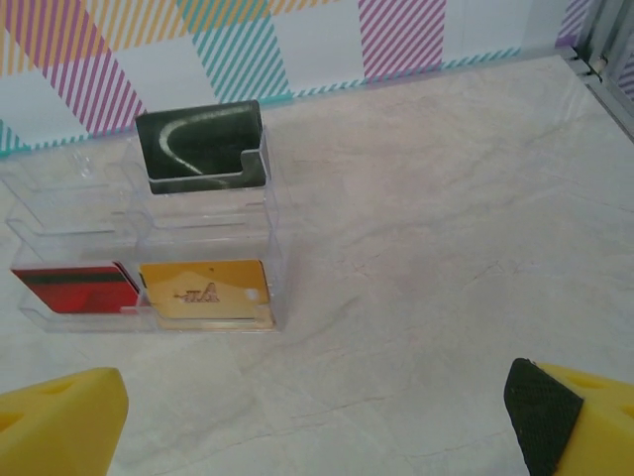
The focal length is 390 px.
the box near (149, 248) distance from fingertips - 29 centimeters
the boxed cards near (206, 290) horizontal side vs hand - Left
the boxed cards near (206, 290) depth along approach from the fingertips - 15 centimeters
